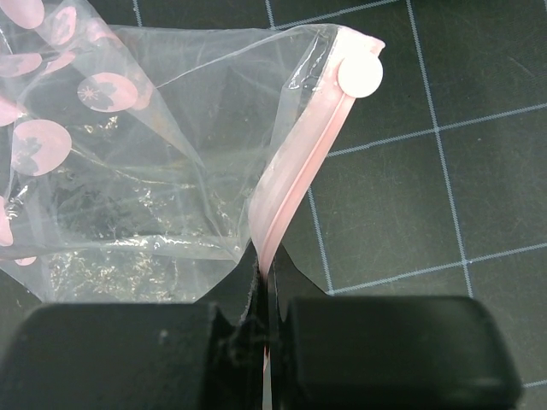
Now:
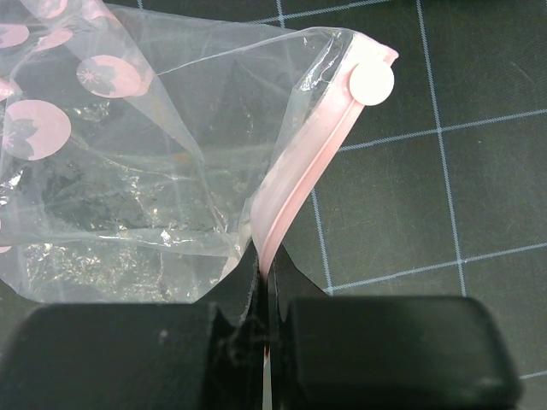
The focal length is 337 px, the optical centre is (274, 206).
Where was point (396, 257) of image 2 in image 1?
[397, 259]
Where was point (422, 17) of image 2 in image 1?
[414, 18]
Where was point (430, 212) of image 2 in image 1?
[431, 212]
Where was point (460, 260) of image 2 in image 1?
[465, 261]
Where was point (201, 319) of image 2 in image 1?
on the gripper
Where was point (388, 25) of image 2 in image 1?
[379, 28]
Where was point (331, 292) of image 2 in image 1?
[332, 295]
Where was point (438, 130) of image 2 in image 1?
[436, 129]
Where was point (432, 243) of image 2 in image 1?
[435, 243]
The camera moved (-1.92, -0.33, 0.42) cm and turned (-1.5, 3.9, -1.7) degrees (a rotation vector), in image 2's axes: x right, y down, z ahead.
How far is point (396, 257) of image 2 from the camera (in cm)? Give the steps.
Match in image 1: (397, 259)
Lens distortion: small
Without the rotation = (397, 259) rotated by (1.5, -3.9, 1.7) degrees = (370, 252)
Parallax in x = 370 - 396 = -26 px
Pixels from centre = 370 - 274 = 96 px
Depth = (focal length * move right - pixels from centre * move ahead) / parallax = (337 * (-1.92) - 96 * 0.42) / (-26) = (-647.04 - 40.32) / (-26) = -687.36 / (-26) = 26.4 cm
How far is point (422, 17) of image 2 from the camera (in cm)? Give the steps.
Match in image 1: (414, 18)
Lens distortion: small
Without the rotation = (414, 18) rotated by (1.5, -3.9, 1.7) degrees = (395, 15)
Parallax in x = 395 - 422 = -27 px
Pixels from centre = 395 - 274 = 121 px
Depth = (focal length * move right - pixels from centre * move ahead) / parallax = (337 * (-1.92) - 121 * 0.42) / (-27) = (-647.04 - 50.82) / (-27) = -697.86 / (-27) = 25.8 cm
